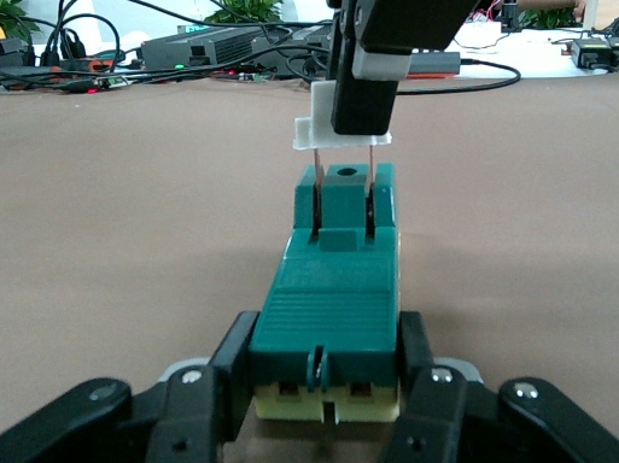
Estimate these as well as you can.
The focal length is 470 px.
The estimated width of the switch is 4.3 centimeters.
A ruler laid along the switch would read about 8.9 centimeters.
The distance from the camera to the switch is 15.3 centimeters.
